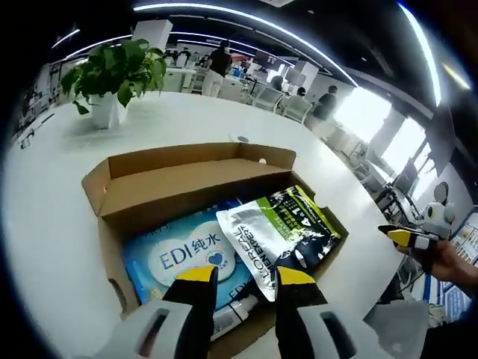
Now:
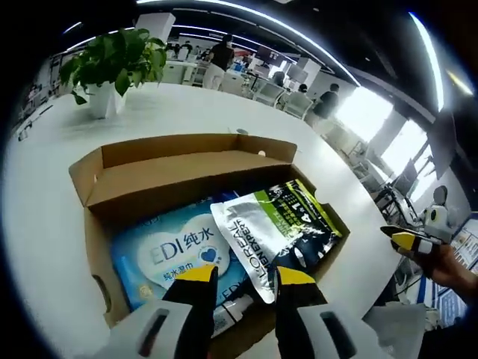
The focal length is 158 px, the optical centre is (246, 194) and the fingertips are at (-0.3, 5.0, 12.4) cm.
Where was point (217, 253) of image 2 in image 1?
[224, 257]
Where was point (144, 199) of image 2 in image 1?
[153, 208]
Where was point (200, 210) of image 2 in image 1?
[206, 217]
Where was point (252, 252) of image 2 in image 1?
[255, 255]
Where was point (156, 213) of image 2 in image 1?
[165, 221]
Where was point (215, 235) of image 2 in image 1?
[221, 240]
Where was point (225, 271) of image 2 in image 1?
[231, 273]
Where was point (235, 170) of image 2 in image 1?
[238, 178]
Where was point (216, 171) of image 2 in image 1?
[220, 180]
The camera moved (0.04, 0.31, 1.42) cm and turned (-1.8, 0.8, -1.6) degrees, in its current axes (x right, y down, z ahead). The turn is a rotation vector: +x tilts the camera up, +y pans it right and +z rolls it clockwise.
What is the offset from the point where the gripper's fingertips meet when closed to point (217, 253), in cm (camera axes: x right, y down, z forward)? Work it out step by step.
In image 1: (224, 257)
Lens distortion: small
Without the rotation = (224, 257) rotated by (1.8, -0.8, 1.6) degrees = (220, 251)
Parallax in x = 220 − 217 = 3 px, too small to triangulate
Estimated depth ≈ 15.6 cm
Right of the camera ≈ -3.0 cm
Down from the camera ≈ 6.2 cm
From the fingertips = (right, down, depth) − fingertips = (-3.0, 6.2, 15.6) − (-0.3, 5.0, 12.4) = (-2.7, 1.2, 3.2) cm
Between the fingers? no
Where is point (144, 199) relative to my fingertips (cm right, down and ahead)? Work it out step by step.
In image 1: (153, 208)
Lens distortion: too large to triangulate
Estimated depth ≈ 13.1 cm
Right of the camera ≈ -10.0 cm
Down from the camera ≈ 0.5 cm
From the fingertips = (right, down, depth) − fingertips = (-10.0, 0.5, 13.1) − (-0.3, 5.0, 12.4) = (-9.7, -4.5, 0.7) cm
Between the fingers? no
